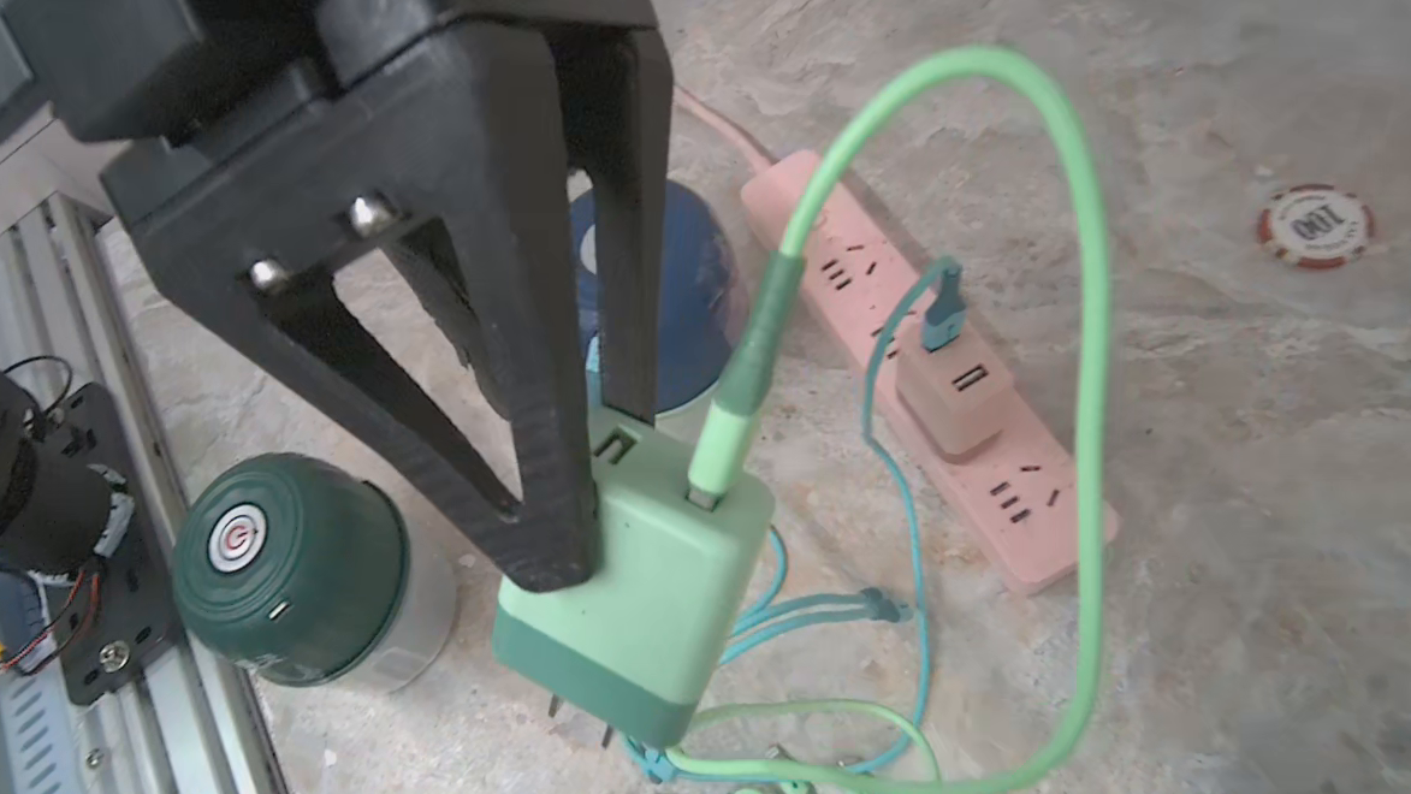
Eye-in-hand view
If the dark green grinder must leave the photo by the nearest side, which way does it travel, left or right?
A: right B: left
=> B
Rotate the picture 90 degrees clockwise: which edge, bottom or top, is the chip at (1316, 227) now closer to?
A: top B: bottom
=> B
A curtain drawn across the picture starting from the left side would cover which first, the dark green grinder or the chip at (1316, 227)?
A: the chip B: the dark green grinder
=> B
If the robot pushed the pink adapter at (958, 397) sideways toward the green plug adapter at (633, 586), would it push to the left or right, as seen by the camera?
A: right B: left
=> B
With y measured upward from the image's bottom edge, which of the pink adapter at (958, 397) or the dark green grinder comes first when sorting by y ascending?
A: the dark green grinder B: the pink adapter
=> A
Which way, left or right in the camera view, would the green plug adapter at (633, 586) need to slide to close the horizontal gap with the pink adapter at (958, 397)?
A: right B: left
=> A
